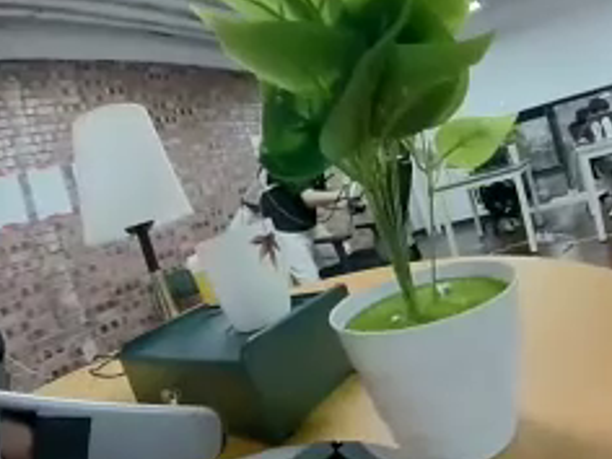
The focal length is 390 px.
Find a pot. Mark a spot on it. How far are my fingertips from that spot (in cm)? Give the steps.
Where the fingertips would meet: at (309, 434), depth ≈ 10.7 cm
Pot: at (431, 359), depth ≈ 18.1 cm
Forward = object depth - fingertip depth = 18.1 - 10.7 = 7.4 cm
Right of the fingertips ≈ 5.3 cm
Down from the fingertips ≈ -0.1 cm
Straight-line distance = sqrt(forward^2 + right^2 + down^2) = sqrt(7.4^2 + 5.3^2 + (-0.1)^2) = 9.1 cm
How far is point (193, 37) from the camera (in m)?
3.10
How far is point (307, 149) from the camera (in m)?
0.21
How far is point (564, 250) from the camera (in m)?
2.96
